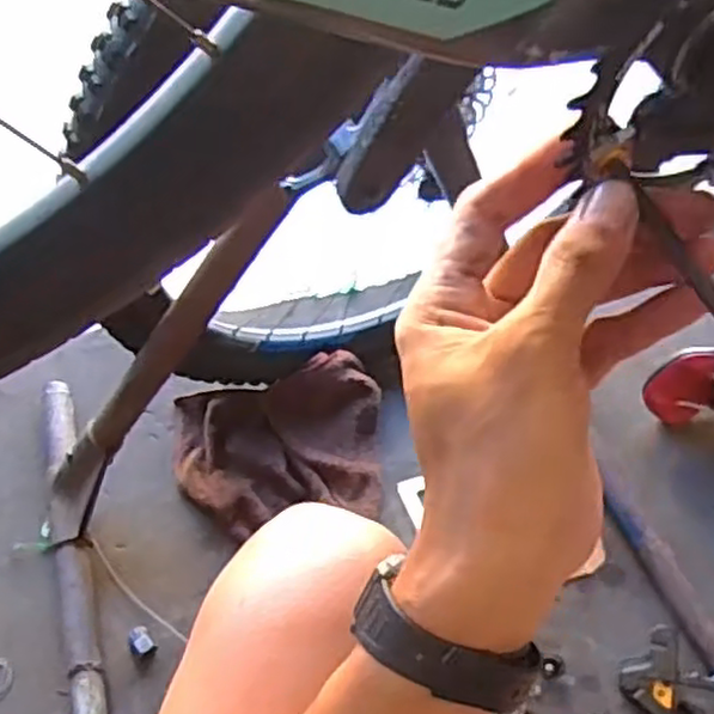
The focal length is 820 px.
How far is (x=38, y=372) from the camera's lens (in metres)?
1.11

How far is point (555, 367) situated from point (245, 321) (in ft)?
2.48

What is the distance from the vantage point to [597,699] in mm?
899

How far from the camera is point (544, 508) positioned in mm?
263

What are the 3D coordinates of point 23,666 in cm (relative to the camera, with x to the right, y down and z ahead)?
(-36.3, 33.8, 84.1)

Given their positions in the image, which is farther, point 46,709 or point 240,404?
point 240,404

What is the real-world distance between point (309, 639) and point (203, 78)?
25.9cm

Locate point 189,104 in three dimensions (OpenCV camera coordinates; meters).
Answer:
(-0.052, -0.076, 0.258)

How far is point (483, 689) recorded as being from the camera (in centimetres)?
26.5

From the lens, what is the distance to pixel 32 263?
28.1 cm

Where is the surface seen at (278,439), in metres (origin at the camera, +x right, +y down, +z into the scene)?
(-0.107, 0.114, 1.082)

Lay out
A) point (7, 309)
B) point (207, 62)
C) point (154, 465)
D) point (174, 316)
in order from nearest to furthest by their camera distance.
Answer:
point (207, 62)
point (7, 309)
point (174, 316)
point (154, 465)

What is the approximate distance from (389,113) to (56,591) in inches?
27.67

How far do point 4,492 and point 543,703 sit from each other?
68.9 cm

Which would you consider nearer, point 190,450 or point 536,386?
point 536,386

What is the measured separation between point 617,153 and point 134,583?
81.5 centimetres

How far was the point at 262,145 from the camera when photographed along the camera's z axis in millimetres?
265

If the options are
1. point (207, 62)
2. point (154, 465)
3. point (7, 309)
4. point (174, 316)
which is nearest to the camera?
point (207, 62)

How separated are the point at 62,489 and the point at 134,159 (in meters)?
0.75

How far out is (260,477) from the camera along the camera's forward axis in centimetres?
100.7

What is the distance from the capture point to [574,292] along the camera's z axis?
268 mm

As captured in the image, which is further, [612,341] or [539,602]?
[612,341]

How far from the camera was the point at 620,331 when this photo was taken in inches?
12.17
